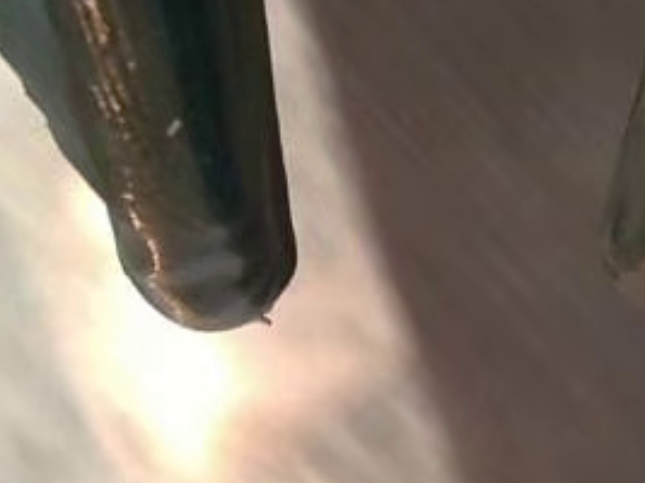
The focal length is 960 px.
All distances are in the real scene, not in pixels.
Query: how far apart point (199,235) and point (18,433)
Result: About 91.0 centimetres
Query: how far apart point (73,402) and point (131,245)
Result: About 85.5 centimetres
Query: how far apart point (192,73) and point (22,447)
Result: About 92.9 centimetres
Query: Camera-to-point (192,73) range?
Result: About 6.3 centimetres
Query: Given 40 centimetres, is point (18,433) nearer the camera than that? Write 1 for yes and 0 for no.
Result: 0
Query: Which of point (22,447) and point (199,235) is at the front, depth-wise?
Result: Point (199,235)
